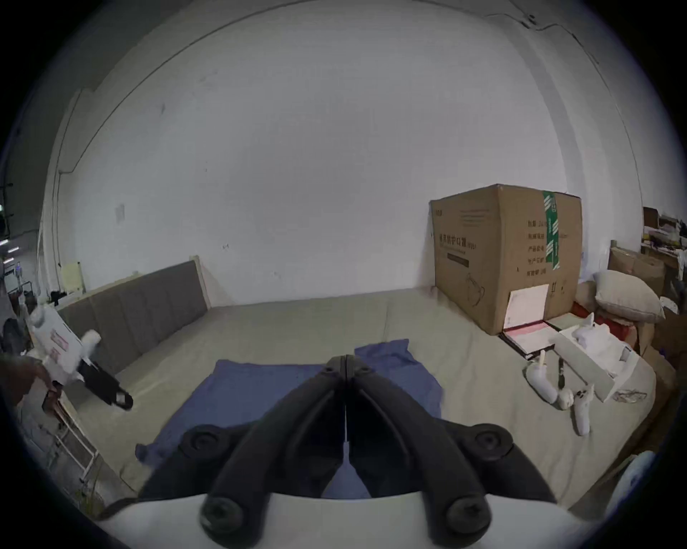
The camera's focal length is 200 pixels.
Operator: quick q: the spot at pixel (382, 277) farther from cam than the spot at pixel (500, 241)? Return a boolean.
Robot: true
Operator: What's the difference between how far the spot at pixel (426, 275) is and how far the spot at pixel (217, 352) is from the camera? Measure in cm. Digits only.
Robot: 48.1
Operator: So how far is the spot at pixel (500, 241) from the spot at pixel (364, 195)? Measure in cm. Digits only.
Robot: 73.8
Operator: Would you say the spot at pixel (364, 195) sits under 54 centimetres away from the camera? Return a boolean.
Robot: false
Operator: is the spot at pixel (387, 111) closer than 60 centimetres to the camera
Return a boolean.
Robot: false
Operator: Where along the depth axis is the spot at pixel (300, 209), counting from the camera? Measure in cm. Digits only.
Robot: 107.5
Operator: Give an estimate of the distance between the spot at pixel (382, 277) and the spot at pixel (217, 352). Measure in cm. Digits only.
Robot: 91.2
